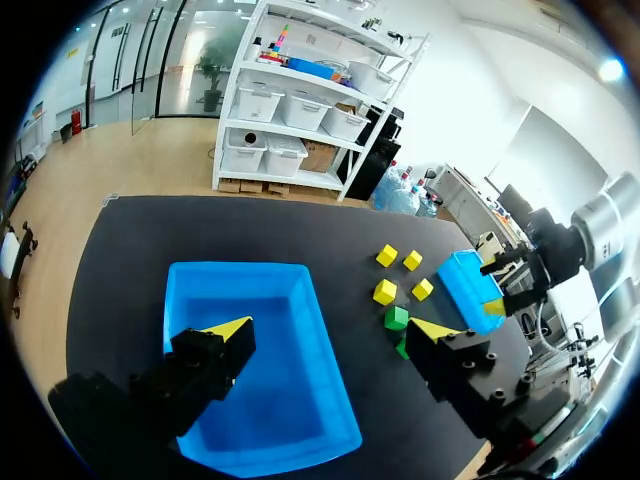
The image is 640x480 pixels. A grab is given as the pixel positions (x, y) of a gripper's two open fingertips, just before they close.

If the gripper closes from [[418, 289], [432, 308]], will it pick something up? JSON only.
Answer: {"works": false, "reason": "finger_hits_object"}

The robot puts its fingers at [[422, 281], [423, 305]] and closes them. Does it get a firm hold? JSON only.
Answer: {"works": true}

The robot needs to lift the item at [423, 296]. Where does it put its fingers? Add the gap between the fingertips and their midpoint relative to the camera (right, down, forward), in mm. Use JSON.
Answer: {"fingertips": [[412, 284], [426, 299]], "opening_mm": 46, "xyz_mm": [192, 101, 414]}

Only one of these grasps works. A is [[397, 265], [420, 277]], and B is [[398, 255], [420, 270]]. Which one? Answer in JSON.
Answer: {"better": "B", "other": "misses"}

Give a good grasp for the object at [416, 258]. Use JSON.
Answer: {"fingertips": [[401, 255], [418, 269]]}

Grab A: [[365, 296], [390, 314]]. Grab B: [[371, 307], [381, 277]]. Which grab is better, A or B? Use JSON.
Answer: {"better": "B", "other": "slips"}

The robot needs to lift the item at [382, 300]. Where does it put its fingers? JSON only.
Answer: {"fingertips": [[370, 286], [393, 302]]}

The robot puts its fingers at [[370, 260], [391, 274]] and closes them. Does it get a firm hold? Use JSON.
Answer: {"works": false, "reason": "misses"}

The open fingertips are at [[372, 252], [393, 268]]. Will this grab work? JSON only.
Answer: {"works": true}

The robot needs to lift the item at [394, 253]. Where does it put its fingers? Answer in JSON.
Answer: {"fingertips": [[374, 251], [394, 264]]}

